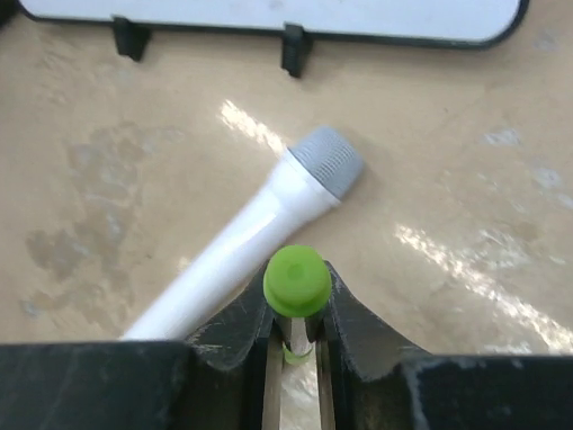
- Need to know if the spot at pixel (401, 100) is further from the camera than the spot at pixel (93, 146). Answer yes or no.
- no
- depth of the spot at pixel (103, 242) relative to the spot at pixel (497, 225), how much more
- about 95 mm
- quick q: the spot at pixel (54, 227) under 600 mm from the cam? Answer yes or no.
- yes
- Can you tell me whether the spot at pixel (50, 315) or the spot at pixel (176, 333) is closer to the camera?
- the spot at pixel (176, 333)
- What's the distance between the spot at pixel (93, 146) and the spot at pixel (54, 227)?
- about 77 mm
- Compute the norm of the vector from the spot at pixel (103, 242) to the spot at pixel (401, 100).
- about 257 mm
